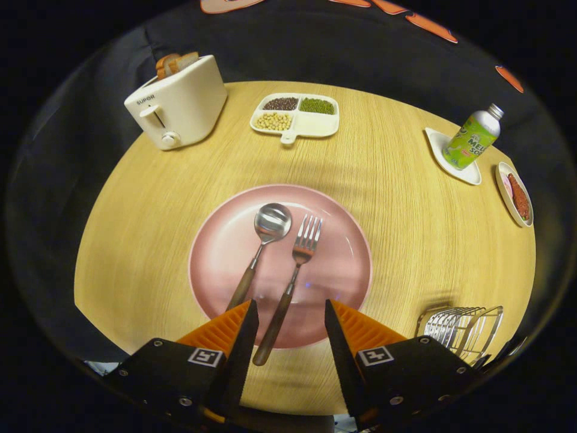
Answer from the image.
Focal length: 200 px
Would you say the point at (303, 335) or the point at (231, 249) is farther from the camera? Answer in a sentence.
The point at (231, 249) is deeper.
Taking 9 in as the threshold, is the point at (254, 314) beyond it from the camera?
No.
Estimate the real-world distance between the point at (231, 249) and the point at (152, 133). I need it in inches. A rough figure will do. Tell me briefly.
Roughly 11 in in a straight line.
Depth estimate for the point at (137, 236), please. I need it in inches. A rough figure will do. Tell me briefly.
Roughly 10 in from the viewpoint.
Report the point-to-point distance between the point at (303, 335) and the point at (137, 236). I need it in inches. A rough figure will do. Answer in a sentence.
It's about 12 in.
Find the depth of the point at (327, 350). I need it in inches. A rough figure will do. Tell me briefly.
Maybe 7 in.
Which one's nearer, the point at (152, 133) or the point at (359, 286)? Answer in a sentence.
The point at (359, 286) is nearer.
